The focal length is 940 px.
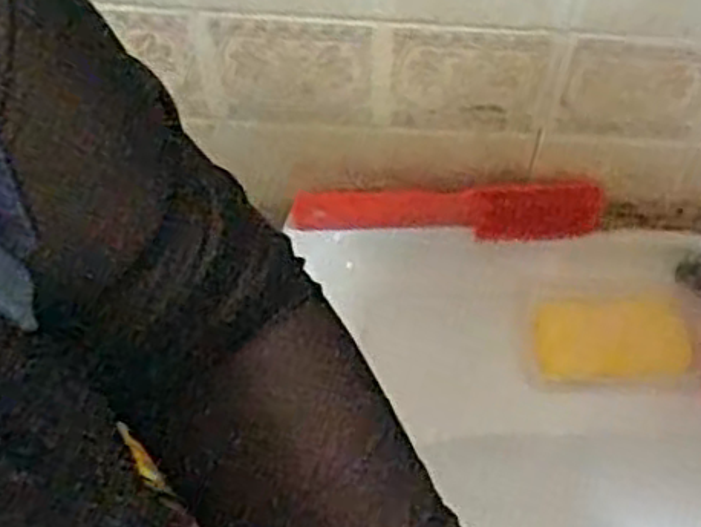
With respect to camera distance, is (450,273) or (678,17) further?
(450,273)

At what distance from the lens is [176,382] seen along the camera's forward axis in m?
0.320

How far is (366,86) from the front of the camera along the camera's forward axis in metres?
0.552

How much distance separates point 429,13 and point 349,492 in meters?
0.263

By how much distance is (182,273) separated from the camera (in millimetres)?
318

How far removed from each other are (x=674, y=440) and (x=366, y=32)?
0.334m

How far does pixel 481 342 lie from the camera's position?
624 millimetres

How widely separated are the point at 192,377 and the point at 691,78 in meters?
0.345

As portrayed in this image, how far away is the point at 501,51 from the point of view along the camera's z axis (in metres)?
0.515

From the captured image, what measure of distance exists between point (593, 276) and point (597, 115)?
5.10 inches

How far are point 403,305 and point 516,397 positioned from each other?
0.097m

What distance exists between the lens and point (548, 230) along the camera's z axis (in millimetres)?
645

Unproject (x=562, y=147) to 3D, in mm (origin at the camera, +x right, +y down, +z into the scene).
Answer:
(135, -74, 584)

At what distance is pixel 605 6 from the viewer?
47.9 centimetres

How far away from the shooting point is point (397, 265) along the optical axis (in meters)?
0.628

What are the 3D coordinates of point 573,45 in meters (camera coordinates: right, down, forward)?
(0.124, -0.122, 0.507)

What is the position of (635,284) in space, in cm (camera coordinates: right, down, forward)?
(19.9, 1.5, 63.4)

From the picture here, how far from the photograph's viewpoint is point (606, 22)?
0.489 m

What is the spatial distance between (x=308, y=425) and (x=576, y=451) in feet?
1.050
